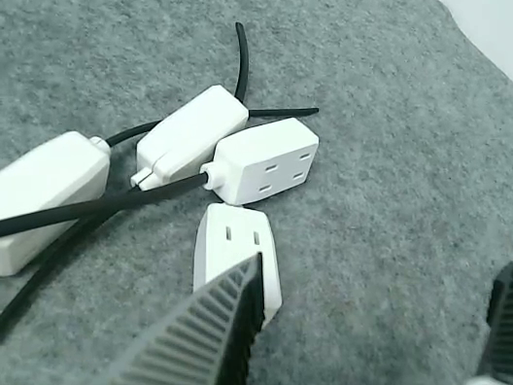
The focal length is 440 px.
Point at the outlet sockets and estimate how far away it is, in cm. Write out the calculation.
Location: (264, 159)
Endpoints: (249, 128), (273, 194)
Apparent span = sqrt((273 - 249)**2 + (194 - 128)**2) = 70 px
Real span ~ 3.2 cm
Depth = focal length * real span / apparent span = 440 * 3.2 / 70 = 20.1 cm
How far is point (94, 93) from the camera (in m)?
0.199
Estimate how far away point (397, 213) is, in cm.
25.1
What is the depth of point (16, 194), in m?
0.137
